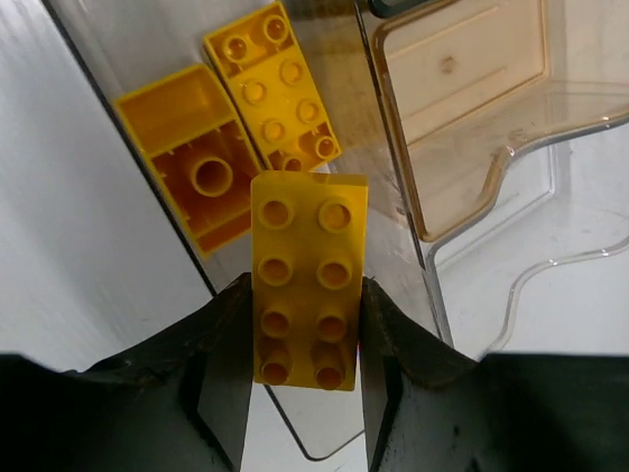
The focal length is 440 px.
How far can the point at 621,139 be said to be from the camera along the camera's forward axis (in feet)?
1.035

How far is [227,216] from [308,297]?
0.046m

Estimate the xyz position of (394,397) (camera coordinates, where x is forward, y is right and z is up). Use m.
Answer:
(0.061, 0.011, -0.022)

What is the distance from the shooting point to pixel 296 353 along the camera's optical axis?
0.433ft

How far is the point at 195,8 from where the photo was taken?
166 millimetres

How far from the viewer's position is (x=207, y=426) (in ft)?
0.266

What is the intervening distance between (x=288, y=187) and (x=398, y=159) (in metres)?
0.059

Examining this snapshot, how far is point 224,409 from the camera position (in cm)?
9.6

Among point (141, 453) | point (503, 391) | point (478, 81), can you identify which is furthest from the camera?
point (478, 81)

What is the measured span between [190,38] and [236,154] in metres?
0.055

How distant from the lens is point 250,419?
9.54 inches

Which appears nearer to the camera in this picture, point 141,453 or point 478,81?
point 141,453

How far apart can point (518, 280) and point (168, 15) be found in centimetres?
27.7

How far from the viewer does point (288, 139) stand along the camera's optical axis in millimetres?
177

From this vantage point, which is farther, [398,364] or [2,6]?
[2,6]

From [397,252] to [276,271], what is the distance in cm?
13.7

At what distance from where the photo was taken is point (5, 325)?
0.172 meters

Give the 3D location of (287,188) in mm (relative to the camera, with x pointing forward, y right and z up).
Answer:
(118, -7, 13)

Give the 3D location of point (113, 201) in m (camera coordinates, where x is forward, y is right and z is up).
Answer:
(0.176, -0.079, 0.014)

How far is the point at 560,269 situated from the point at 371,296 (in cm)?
27.6

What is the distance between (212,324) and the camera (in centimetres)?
9.9

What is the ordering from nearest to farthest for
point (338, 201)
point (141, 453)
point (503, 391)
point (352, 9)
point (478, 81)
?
point (503, 391) < point (141, 453) < point (338, 201) < point (352, 9) < point (478, 81)

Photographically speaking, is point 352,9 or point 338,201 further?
point 352,9
